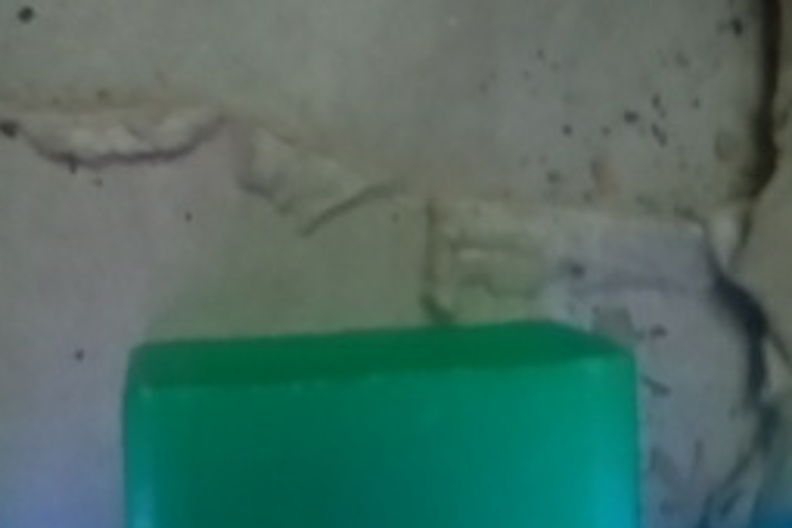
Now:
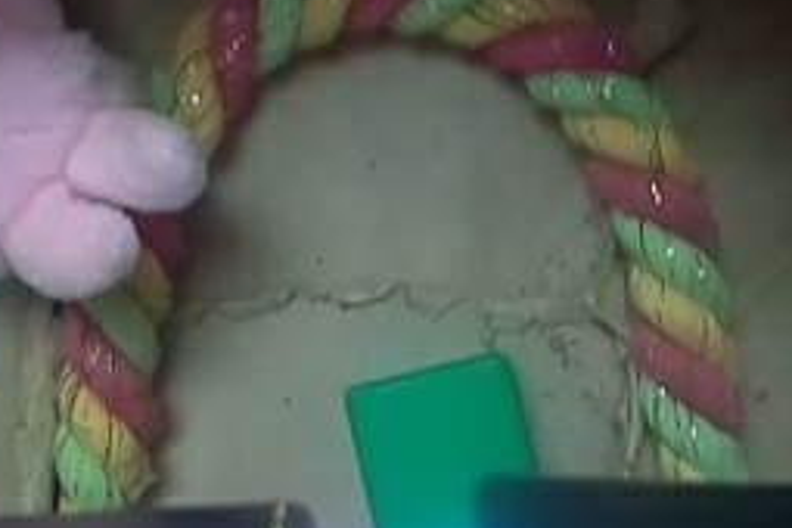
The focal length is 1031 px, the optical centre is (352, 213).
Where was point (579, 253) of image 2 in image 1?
[699, 108]
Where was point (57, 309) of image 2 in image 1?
out of view
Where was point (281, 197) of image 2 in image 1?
out of view
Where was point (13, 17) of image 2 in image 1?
out of view
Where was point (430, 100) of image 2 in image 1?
out of view
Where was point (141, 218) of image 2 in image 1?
out of view
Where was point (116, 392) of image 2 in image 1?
out of view
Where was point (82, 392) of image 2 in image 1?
out of view
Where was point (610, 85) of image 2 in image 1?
out of view
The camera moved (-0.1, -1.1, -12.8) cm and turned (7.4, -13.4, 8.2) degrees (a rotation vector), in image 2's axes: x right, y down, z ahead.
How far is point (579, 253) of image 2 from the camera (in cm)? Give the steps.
Match in image 1: (699, 108)
Lens distortion: small
Without the rotation = (699, 108) rotated by (-7.4, 13.4, -8.2) degrees = (979, 165)
Parallax in x = 979 - 579 = 400 px
Pixels from centre = 979 - 352 = 627 px
Depth = (focal length * move right - pixels from centre * move ahead) / parallax = (1031 * (-0.1) - 627 * (-12.8)) / 400 = (-103.1 - (-8025.6)) / 400 = 7922.5 / 400 = 19.8 cm
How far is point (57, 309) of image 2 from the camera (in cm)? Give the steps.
Match in image 1: out of view, so can't triangulate
Estimated depth ~ 19.3 cm
